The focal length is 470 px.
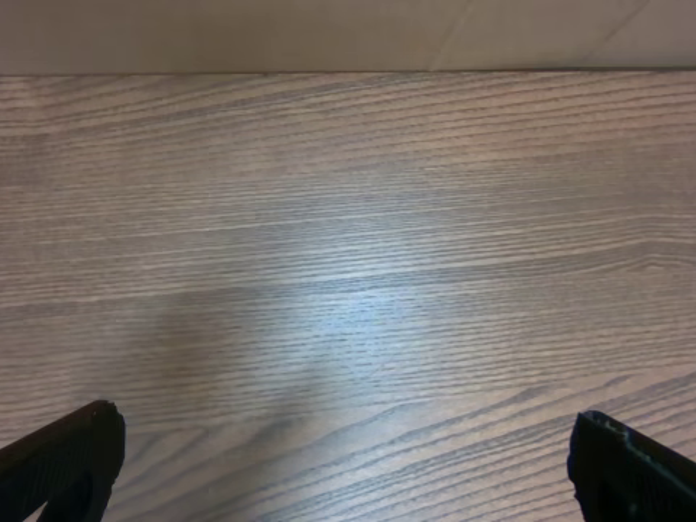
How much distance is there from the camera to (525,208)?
373mm

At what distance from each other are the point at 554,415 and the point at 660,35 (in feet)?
1.015

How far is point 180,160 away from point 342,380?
0.196 meters

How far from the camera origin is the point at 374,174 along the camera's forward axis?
14.16 inches

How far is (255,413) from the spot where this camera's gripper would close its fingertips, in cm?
23.8

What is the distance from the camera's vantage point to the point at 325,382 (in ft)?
1.067

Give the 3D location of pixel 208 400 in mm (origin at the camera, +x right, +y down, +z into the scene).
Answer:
(-93, 93, 312)

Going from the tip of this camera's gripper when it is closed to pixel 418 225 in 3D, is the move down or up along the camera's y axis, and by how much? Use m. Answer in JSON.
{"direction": "up", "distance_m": 0.061}

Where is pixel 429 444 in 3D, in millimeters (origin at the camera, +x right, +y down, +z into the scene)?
(57, 128, 327)

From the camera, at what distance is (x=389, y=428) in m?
0.326

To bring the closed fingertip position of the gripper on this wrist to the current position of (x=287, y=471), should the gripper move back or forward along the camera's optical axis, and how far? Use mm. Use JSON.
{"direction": "forward", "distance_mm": 215}

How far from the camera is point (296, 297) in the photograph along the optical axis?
1.095 ft

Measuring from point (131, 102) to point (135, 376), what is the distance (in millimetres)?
196

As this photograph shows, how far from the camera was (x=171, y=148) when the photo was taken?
34.1 centimetres

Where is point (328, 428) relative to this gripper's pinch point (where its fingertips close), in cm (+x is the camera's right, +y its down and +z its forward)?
(-1.3, 8.0, 22.5)

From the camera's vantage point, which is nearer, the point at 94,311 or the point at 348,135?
the point at 94,311

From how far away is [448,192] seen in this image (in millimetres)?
366

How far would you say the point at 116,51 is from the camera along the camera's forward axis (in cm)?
31.6

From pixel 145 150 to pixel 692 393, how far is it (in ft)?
1.491

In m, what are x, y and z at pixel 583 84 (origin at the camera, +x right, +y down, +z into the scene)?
(0.203, -0.152, 0.403)

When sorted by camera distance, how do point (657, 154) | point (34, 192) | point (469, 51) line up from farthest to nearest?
point (657, 154) > point (469, 51) > point (34, 192)

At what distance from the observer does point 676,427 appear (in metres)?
0.356

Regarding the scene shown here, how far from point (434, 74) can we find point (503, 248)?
0.152 meters

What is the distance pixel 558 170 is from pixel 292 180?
8.55 inches

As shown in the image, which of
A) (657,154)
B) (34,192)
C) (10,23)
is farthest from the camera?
(657,154)

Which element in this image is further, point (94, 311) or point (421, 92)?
point (421, 92)
